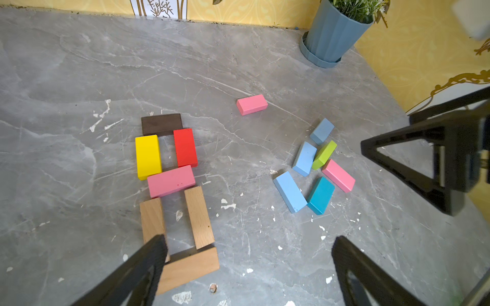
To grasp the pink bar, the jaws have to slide left.
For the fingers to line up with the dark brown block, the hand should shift 13.7 cm to the left.
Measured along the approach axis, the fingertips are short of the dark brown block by 20.1 cm.
